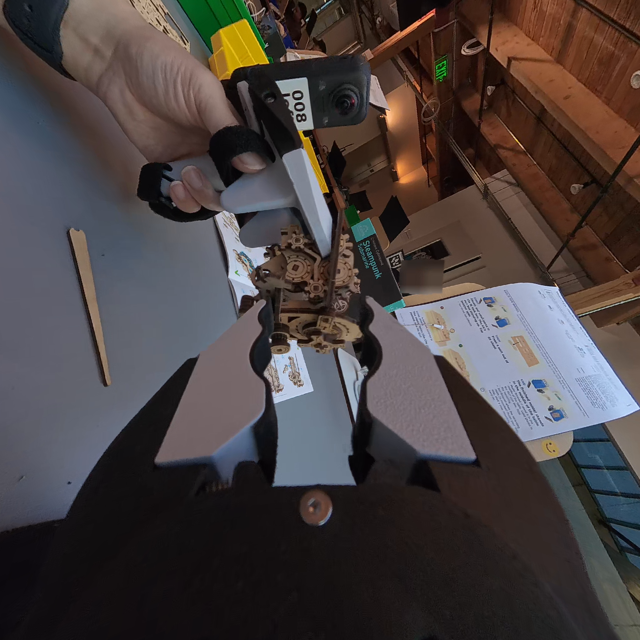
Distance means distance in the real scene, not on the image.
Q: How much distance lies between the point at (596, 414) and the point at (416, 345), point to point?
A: Close to 56.9cm.
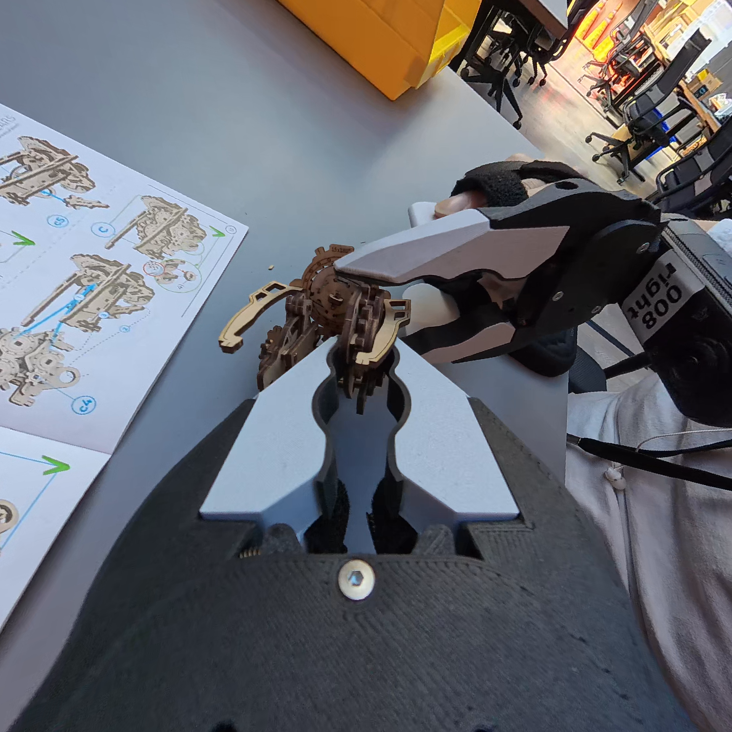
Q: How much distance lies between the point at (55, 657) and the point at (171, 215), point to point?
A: Close to 20.6cm.
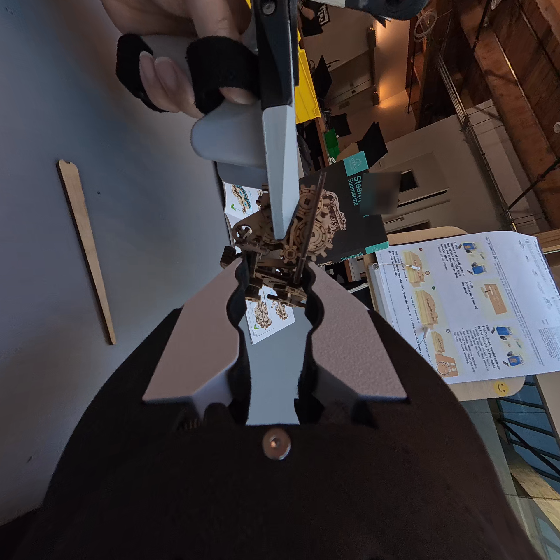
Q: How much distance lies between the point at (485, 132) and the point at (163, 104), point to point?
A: Close to 595.1cm.
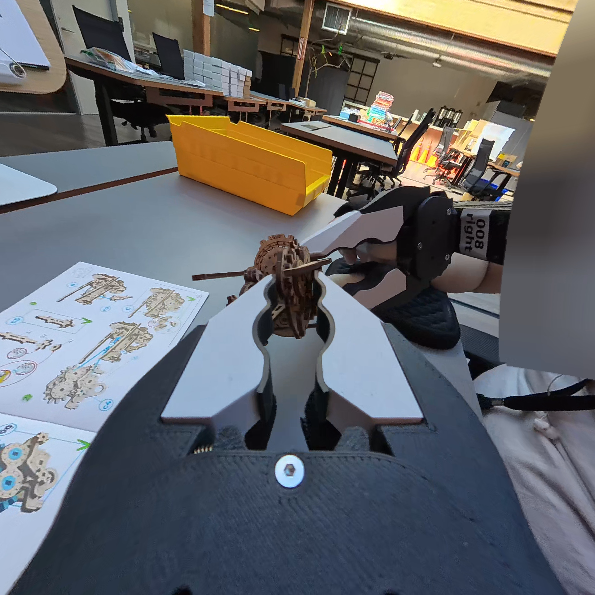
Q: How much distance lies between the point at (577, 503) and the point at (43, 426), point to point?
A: Close to 41.1cm.
